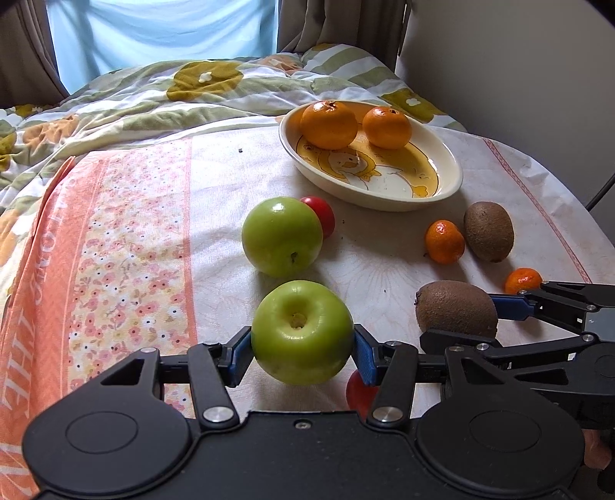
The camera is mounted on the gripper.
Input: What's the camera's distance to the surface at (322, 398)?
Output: about 6.5in
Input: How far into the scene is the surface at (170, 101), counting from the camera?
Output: about 28.5in
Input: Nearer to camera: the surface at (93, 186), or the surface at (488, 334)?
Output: the surface at (488, 334)
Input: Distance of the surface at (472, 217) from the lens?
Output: about 9.2in
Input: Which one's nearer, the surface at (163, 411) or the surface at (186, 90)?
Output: the surface at (163, 411)
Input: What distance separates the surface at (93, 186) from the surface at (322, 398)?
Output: about 12.5in
